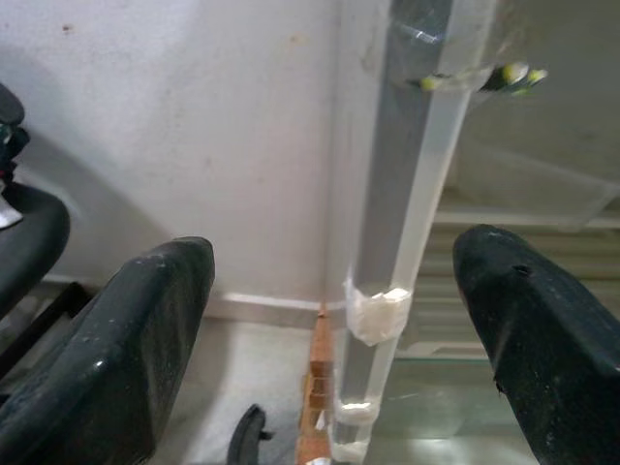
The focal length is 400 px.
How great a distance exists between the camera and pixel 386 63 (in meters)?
0.137

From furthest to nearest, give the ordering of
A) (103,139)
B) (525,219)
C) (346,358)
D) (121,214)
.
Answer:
1. (121,214)
2. (103,139)
3. (525,219)
4. (346,358)

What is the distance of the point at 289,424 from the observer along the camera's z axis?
0.819m

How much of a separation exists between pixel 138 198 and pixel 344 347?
668mm

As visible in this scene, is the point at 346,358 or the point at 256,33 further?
the point at 256,33

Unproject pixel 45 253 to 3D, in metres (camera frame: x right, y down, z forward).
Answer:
(-0.387, 0.031, 0.560)

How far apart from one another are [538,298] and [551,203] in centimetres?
29.4

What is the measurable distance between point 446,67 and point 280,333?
0.901 m

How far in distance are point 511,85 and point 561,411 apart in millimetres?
111

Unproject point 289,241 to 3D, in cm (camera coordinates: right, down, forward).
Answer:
(-4.9, 2.0, 81.5)

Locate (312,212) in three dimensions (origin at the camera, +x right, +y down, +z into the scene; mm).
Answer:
(-1, -38, 764)

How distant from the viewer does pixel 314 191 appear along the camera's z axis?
28.76 inches

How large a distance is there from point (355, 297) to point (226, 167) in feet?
1.802

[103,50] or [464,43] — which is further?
[103,50]

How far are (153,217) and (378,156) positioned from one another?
2.463 ft

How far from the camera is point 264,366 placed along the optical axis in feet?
2.983

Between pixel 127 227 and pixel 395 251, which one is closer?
pixel 395 251

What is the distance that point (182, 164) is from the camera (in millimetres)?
724

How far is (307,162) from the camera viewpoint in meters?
0.691

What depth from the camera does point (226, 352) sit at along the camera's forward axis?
0.934 meters

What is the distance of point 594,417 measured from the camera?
0.057 metres

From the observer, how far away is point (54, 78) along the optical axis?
643 millimetres

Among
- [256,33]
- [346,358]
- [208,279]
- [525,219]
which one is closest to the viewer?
[208,279]
